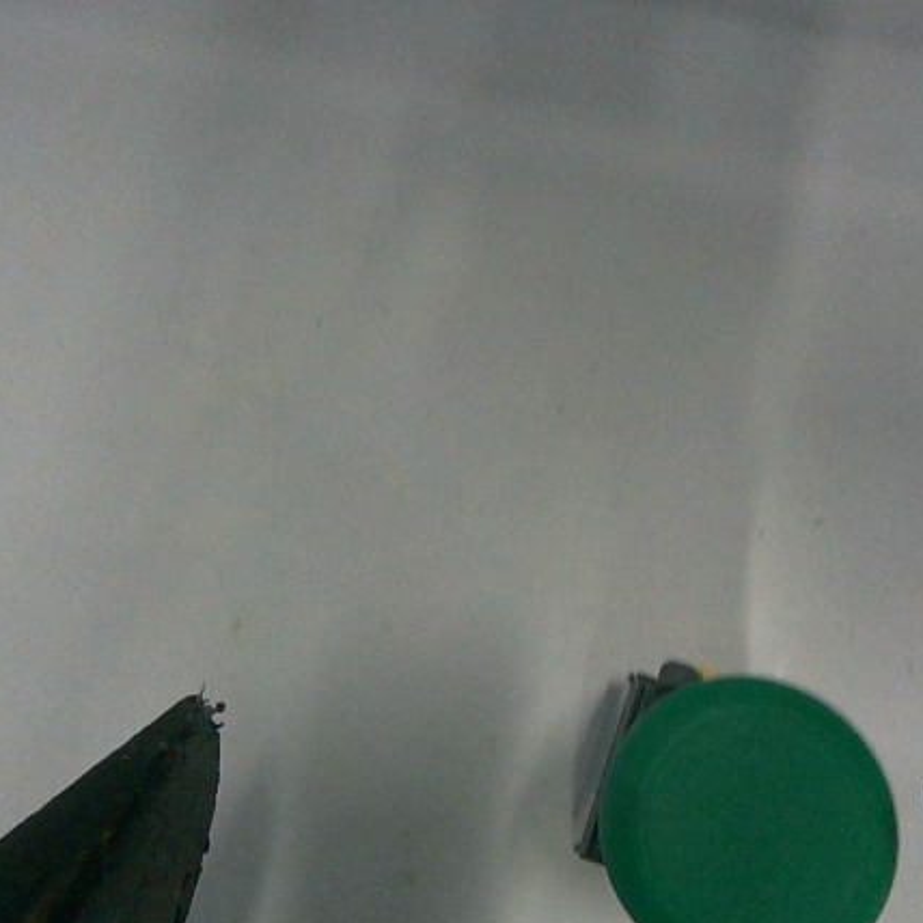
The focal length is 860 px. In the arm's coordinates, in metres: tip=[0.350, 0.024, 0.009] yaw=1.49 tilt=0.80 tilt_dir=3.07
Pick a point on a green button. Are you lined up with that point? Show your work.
Green button: at (749, 829)
Going straight down, the gripper lands at: (538, 751)
Gap right in the image ≈ 0.023 m
Gap up in the image ≈ -0.011 m
Image right, in the arm's axes = (cos(yaw), sin(yaw)) = (cos(1.49), sin(1.49)) = (0.081, 0.997)
Image up, in the arm's axes = (-sin(yaw), cos(yaw)) = (-0.997, 0.081)
Move = gap right × image right + gap up × image up = 0.023 × (0.081, 0.997) + (-0.011) × (-0.997, 0.081) = (0.013, 0.022) m
Target = tip + move = (0.350, 0.024) + (0.013, 0.022) = (0.363, 0.046) m
Distance to move = √(0.013² + 0.022²) = 0.026 m
Lined up (within 0.02 m)? 0.026 ≥ 0.02, so no
